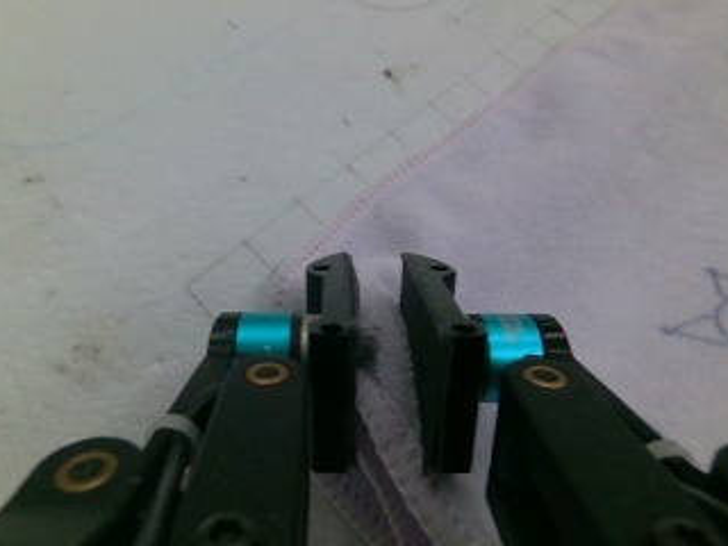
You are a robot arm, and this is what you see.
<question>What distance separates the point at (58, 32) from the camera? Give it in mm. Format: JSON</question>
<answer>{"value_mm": 152}</answer>
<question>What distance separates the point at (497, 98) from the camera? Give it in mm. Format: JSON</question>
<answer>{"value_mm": 168}</answer>
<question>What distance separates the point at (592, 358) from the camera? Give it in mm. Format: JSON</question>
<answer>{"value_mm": 112}</answer>
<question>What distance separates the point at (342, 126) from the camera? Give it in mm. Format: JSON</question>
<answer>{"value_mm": 153}</answer>
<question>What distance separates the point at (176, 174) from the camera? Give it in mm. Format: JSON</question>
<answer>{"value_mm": 136}</answer>
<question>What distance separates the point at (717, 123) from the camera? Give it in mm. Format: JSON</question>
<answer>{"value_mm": 177}</answer>
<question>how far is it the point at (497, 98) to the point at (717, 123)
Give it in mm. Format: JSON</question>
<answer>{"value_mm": 77}</answer>
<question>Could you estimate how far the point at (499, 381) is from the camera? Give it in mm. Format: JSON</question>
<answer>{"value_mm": 79}</answer>
